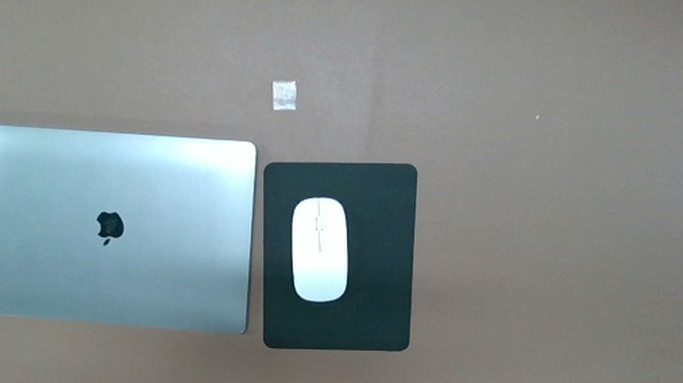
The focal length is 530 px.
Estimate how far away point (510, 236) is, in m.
0.56
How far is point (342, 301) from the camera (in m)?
0.58
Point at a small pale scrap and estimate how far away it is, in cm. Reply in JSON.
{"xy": [282, 88], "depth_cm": 54.9}
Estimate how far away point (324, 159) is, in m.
0.56
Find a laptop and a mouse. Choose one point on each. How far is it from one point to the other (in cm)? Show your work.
Laptop: at (114, 228), depth ≈ 56.9 cm
Mouse: at (319, 216), depth ≈ 56.3 cm
Difference across the image ≈ 22.3 cm
Depth difference = 56.9 - 56.3 = 0.6 cm
Total distance = sqrt(difference across the image^2 + depth difference^2) = sqrt(22.3^2 + 0.6^2) = 22.3 cm
